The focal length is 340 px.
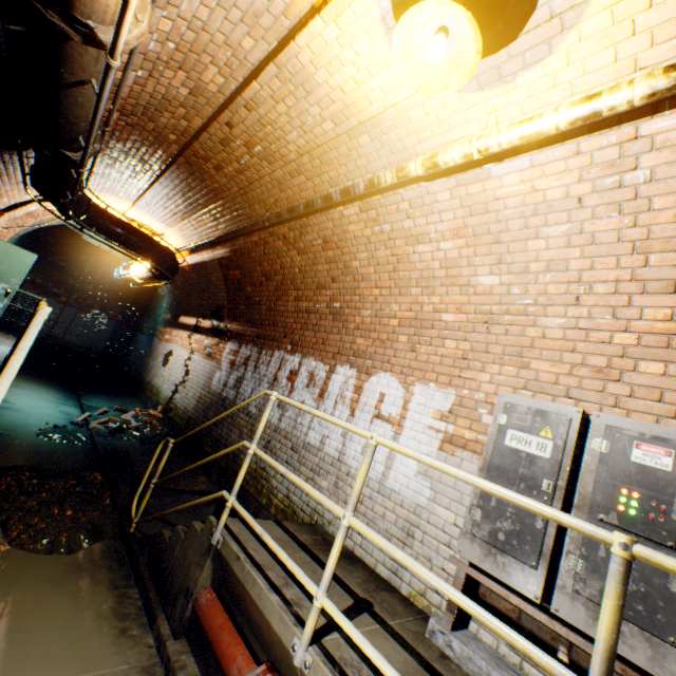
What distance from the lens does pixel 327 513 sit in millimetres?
3928

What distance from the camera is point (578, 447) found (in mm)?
2436

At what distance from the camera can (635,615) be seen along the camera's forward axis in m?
1.86

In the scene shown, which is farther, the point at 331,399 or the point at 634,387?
the point at 331,399

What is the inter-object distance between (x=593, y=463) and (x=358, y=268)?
3152mm

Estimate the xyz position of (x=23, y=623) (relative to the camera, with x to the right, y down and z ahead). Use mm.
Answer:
(-2350, 2136, 2527)

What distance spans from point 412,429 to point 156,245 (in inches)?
222

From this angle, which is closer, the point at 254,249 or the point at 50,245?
the point at 254,249

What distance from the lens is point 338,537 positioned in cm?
205

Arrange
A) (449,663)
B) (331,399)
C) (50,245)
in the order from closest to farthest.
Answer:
1. (449,663)
2. (331,399)
3. (50,245)

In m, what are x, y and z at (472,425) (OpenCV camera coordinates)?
(1.26, 0.81, 3.16)

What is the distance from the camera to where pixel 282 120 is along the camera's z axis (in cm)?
338

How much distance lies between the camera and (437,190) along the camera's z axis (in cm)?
322

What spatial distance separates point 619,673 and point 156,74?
585 cm

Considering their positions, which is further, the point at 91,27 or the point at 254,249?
the point at 254,249

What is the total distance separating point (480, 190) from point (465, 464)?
245 cm

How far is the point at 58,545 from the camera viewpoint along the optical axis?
342 centimetres

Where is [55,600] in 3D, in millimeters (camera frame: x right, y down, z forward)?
(-2363, 2195, 2826)

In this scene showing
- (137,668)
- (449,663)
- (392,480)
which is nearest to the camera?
(449,663)

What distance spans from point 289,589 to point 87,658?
156 cm

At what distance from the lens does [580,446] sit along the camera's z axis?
8.11ft

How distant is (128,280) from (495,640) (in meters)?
11.2

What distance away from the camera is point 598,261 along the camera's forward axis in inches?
100
